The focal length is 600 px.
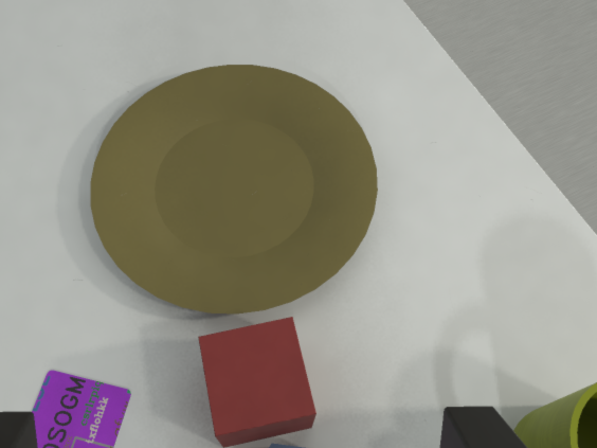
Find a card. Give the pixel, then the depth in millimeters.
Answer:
(77, 426), 343 millimeters

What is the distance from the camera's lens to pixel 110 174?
40.4cm

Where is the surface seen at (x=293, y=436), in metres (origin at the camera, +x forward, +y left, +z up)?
(0.346, 0.003, -0.122)

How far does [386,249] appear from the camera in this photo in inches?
15.74

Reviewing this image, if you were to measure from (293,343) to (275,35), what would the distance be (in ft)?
0.88

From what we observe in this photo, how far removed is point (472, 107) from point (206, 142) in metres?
0.20

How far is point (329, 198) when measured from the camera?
1.330 ft

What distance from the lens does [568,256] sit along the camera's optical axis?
40.1 centimetres

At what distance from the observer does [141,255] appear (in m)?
0.38

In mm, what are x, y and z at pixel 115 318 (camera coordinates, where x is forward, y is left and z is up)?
(373, 115, -59)

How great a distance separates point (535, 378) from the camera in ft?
1.20

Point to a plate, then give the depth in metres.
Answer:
(233, 189), 0.412 metres

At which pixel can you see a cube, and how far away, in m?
(256, 382), 0.308 m

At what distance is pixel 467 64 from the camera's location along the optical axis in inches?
61.93

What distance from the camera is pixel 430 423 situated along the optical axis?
35.2 centimetres
